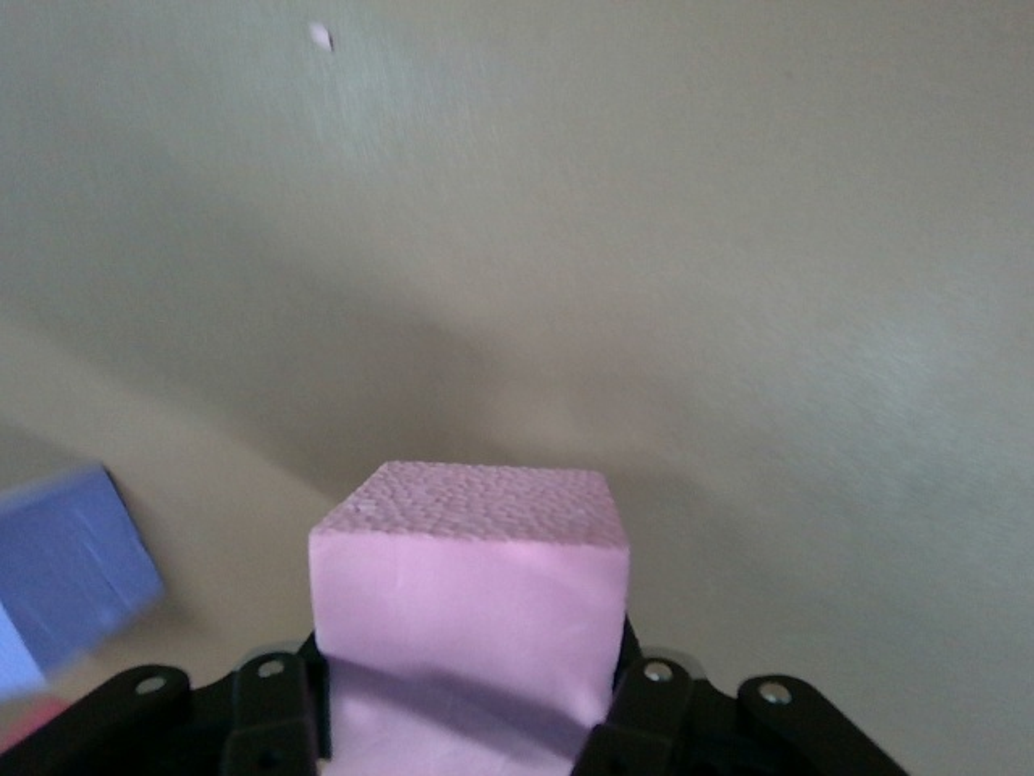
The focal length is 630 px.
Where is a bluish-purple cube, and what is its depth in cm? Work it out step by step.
Pixel: (65, 568)
Edges: (80, 468), (80, 652)
Apparent span = 652 − 468 = 184 px
Actual span ≈ 7.0 cm
Distance = focal length × actual span / apparent span = 630 × 7.0 / 184 = 24.0 cm
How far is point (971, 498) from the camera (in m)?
0.231
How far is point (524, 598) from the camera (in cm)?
11.3
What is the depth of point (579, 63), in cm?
20.6
